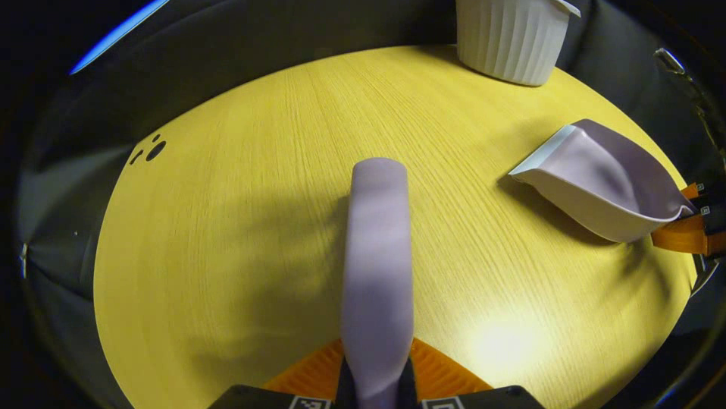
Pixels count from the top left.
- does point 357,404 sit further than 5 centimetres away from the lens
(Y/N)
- Y.
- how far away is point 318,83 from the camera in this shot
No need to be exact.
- 30 centimetres.
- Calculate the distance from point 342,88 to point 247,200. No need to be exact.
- 20 centimetres.
